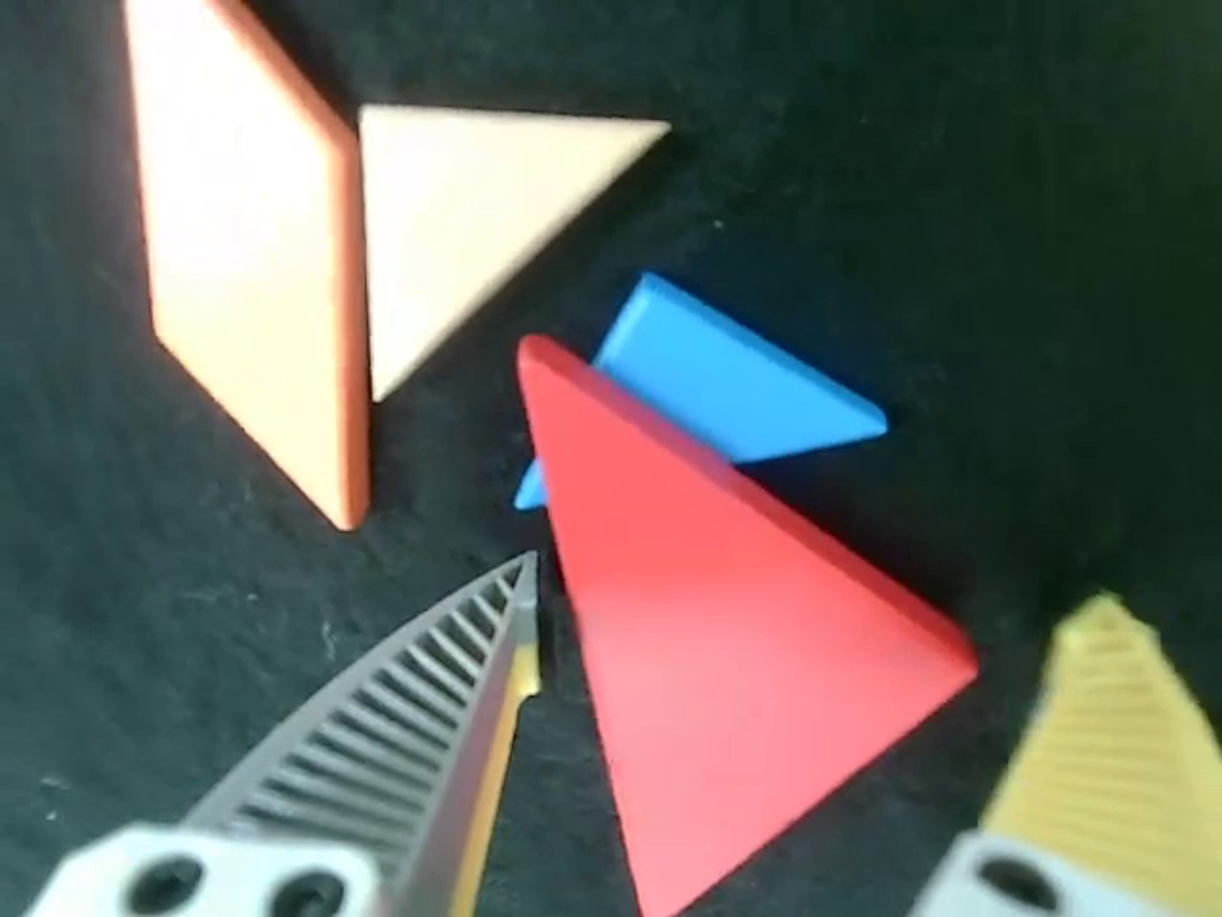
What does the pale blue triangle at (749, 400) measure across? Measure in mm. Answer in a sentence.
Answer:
The pale blue triangle at (749, 400) is approximately 14 mm in width.
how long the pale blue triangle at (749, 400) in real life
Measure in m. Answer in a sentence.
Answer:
Measured along its longest side, the pale blue triangle at (749, 400) is about 0.030 m.
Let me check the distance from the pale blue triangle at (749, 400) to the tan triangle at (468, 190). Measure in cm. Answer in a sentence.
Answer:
The tan triangle at (468, 190) lies at a distance from the pale blue triangle at (749, 400) of about 4.2 cm.
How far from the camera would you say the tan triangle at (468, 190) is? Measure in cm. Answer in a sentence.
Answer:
The tan triangle at (468, 190) sits 10.2 cm from the camera.
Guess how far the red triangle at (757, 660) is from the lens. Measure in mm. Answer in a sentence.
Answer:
Seen from the camera, the red triangle at (757, 660) lies at a depth of 114 mm.
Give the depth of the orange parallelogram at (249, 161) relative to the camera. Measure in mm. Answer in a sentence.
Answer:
Along the camera's viewing axis, the orange parallelogram at (249, 161) is 102 mm out.
